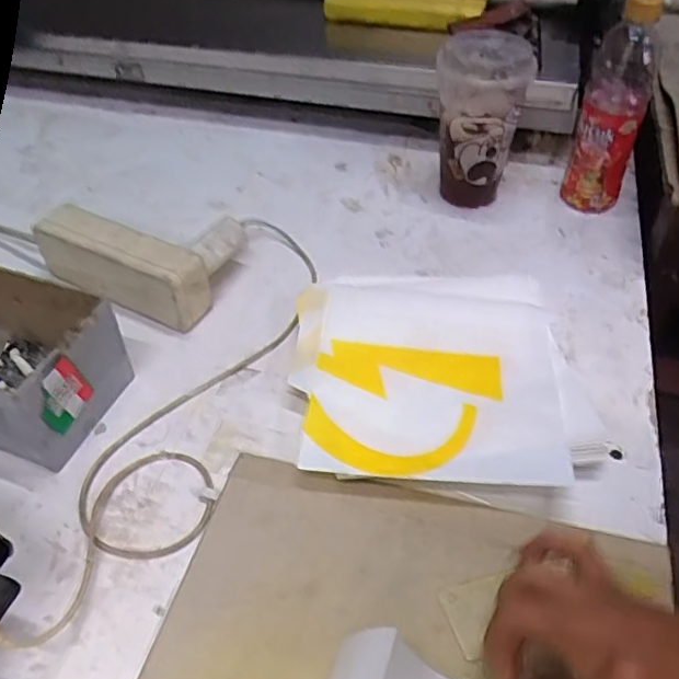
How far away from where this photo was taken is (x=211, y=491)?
1.415 ft

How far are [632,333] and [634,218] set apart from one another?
0.172 meters

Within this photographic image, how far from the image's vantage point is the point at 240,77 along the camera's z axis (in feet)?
2.595

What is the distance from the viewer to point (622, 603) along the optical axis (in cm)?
32.3

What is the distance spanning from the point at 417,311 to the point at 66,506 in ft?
0.954

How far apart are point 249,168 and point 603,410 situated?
0.464 metres

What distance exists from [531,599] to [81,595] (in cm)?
25.6

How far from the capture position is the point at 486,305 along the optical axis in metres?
0.533

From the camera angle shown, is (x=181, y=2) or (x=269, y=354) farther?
(x=181, y=2)

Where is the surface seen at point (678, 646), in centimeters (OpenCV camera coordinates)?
(15.7, 14.2, 30.2)

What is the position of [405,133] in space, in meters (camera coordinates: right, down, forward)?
(0.080, -0.250, 0.791)

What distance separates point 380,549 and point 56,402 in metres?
0.230

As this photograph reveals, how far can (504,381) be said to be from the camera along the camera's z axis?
0.470m

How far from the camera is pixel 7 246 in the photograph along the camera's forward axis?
2.116ft

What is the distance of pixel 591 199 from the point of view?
654 mm

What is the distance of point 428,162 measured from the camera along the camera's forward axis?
2.487 ft

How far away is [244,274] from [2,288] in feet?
0.665

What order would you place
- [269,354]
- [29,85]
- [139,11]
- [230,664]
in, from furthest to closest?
[139,11], [29,85], [269,354], [230,664]

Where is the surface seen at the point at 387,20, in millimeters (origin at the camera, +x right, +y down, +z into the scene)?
(58, -391, 800)

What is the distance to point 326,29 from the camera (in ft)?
2.809

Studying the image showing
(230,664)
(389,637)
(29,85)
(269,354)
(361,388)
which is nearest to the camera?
(389,637)

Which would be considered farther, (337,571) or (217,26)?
(217,26)

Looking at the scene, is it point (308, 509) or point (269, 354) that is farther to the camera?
point (269, 354)
